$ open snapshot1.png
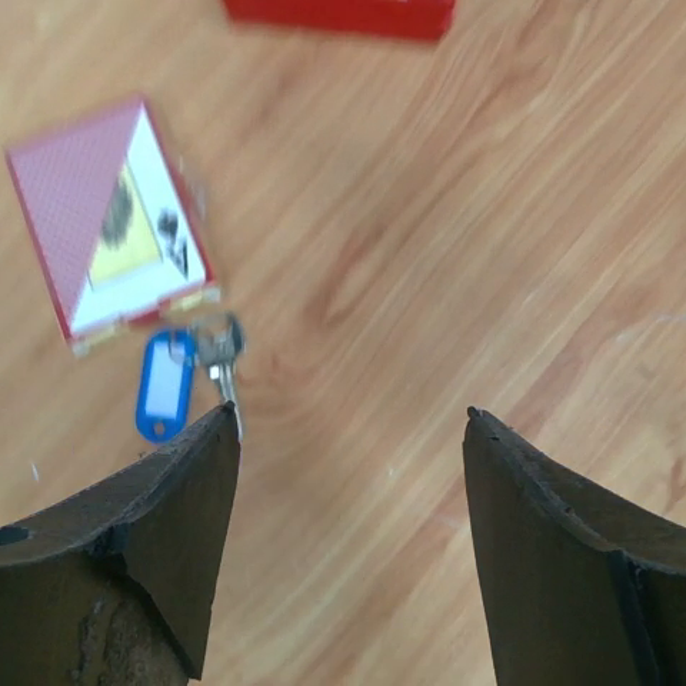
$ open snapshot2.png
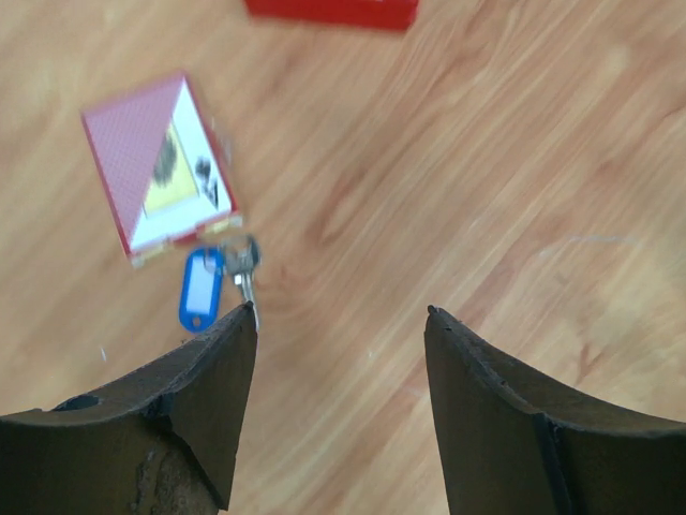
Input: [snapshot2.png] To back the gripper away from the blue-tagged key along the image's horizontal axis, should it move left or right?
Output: Right.
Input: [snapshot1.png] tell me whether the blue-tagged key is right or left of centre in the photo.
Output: Left.
